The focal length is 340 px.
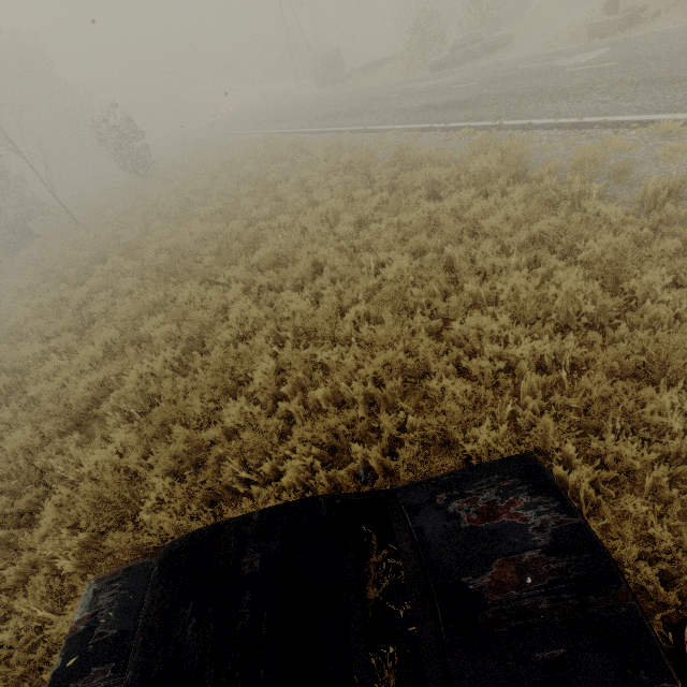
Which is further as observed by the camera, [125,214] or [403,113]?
[125,214]

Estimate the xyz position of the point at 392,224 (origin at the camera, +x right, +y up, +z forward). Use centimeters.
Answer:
(111, 269, 779)

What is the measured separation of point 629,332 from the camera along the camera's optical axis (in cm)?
411

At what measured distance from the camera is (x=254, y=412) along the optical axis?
4766 millimetres

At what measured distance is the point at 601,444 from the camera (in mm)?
3041

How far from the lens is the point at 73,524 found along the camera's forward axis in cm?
466

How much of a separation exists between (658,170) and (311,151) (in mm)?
12850

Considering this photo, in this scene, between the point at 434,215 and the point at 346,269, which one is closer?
the point at 346,269

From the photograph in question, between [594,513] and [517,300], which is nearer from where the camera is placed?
[594,513]

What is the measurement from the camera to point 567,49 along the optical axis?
1313 cm

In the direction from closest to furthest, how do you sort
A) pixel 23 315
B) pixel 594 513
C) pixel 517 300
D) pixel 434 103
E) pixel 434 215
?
1. pixel 594 513
2. pixel 517 300
3. pixel 434 215
4. pixel 23 315
5. pixel 434 103

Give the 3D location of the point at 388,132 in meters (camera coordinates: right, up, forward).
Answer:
(1.73, 8.21, 13.37)

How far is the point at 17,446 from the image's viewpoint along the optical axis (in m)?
5.72

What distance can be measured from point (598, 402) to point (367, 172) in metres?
9.53

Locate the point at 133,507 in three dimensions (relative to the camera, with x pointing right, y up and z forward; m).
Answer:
(-2.72, -2.12, 4.45)

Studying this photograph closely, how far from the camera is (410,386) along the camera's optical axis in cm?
458

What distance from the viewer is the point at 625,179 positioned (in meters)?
6.11

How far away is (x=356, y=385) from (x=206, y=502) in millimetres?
2367

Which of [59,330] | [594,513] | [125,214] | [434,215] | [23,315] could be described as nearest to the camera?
[594,513]

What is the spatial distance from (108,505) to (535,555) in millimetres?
5048

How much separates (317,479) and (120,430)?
3488 mm

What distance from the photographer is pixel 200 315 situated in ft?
22.2
